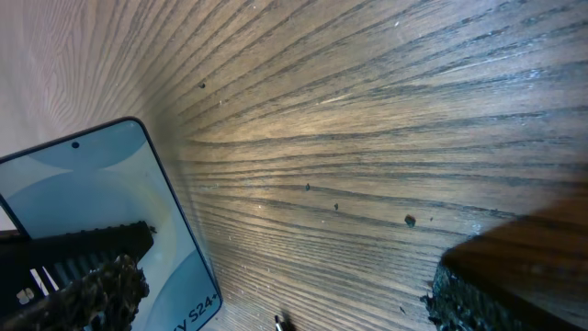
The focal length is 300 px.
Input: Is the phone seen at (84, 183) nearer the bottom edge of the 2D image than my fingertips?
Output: no
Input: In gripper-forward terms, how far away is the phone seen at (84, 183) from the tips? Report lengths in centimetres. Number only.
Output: 6.8
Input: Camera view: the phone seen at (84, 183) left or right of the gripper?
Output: left
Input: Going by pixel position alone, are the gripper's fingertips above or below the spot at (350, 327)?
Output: above
